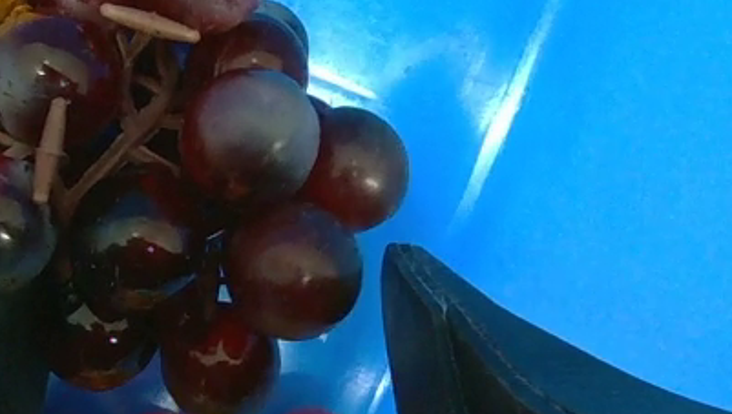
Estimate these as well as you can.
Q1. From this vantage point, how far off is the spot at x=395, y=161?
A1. 13.0 cm

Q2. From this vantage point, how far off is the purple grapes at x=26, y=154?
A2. 10.4 cm

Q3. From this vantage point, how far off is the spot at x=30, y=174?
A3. 10.1 cm

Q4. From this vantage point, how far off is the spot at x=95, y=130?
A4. 10.6 cm

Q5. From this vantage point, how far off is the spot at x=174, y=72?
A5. 11.8 cm

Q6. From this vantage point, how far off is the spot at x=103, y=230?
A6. 10.7 cm

